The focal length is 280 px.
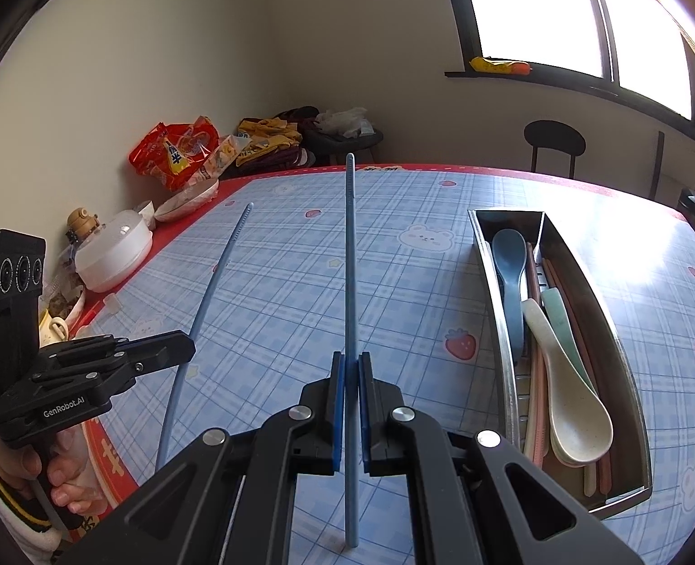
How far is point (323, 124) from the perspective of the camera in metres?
0.997

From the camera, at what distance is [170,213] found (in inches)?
22.32

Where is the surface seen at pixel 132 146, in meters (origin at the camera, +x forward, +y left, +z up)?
(0.596, 0.669, 0.429)

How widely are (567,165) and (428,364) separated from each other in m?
1.182

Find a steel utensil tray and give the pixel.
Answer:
(609, 371)

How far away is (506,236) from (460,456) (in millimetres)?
247

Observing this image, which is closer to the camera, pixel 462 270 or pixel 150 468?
pixel 150 468

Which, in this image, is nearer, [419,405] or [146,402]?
[419,405]

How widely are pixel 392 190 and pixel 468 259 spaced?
0.215m

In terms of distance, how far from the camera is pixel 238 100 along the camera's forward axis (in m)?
0.913

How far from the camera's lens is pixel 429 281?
0.257 meters

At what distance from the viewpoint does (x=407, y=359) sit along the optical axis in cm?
19.8

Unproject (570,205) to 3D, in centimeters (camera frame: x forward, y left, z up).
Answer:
(30.9, -33.6, 11.8)

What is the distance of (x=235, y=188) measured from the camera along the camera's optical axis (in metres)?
0.668

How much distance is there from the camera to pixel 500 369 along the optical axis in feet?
0.528

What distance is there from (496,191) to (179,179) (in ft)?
2.543

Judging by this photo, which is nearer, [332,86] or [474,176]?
[474,176]

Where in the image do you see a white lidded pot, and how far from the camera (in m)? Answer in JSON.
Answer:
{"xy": [114, 254], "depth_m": 0.394}

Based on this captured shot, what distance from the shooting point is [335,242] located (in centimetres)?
34.3
